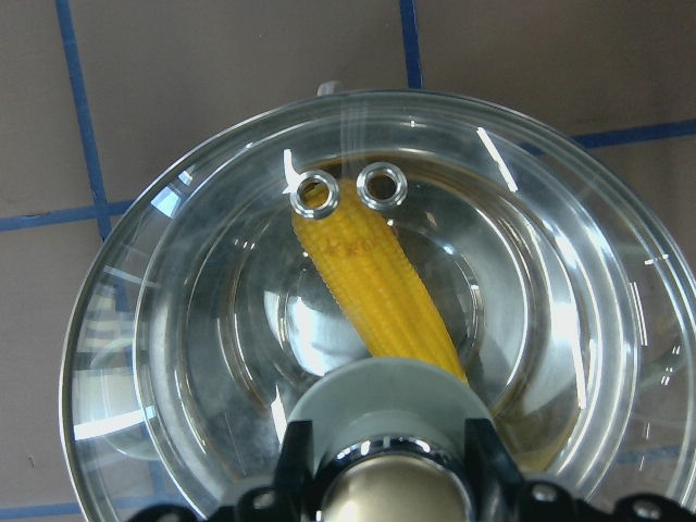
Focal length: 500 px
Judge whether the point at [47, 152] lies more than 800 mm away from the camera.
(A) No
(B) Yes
(A) No
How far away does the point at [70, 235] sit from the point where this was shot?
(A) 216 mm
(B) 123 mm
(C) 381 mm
(C) 381 mm
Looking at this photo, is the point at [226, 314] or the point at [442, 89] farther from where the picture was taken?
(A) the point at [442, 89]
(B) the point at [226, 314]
(A) the point at [442, 89]
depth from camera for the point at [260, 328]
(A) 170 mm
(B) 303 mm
(B) 303 mm
